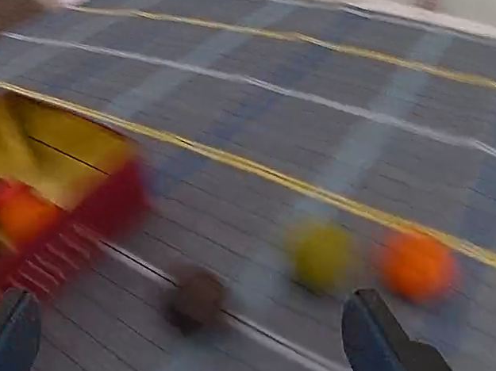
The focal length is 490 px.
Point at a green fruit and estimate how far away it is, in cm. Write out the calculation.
Location: (319, 248)
Edges: (319, 220), (319, 293)
Size in pixels = 293 - 220 = 73 px
Real size ≈ 3.8 cm
Distance from the camera = focal length × real size / size in pixels = 490 × 3.8 / 73 = 25.5 cm
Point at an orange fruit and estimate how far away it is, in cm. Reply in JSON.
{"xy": [421, 269], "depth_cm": 22.4}
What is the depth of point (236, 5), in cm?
63.0
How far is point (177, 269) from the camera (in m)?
0.28
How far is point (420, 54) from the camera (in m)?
0.46
